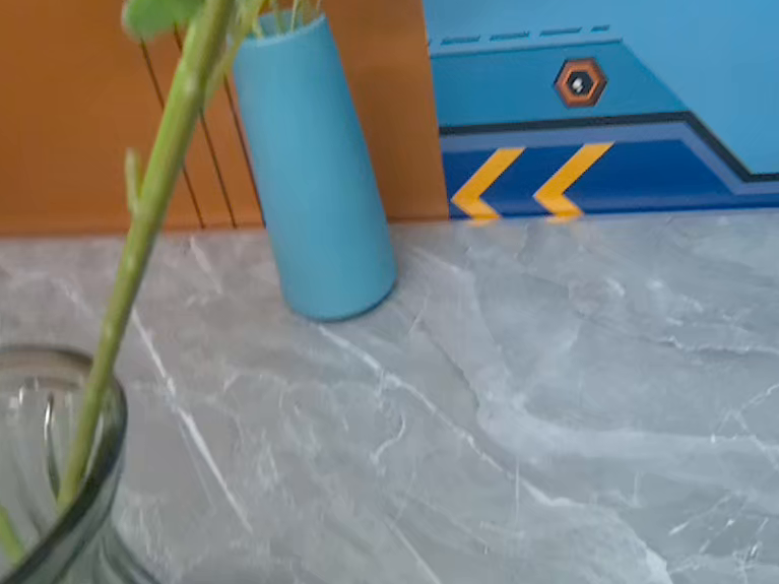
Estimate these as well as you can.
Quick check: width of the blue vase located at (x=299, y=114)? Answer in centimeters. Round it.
about 8 centimeters
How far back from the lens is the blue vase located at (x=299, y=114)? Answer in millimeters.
about 473 millimeters
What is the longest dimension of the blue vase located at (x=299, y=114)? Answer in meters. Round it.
about 0.21 meters
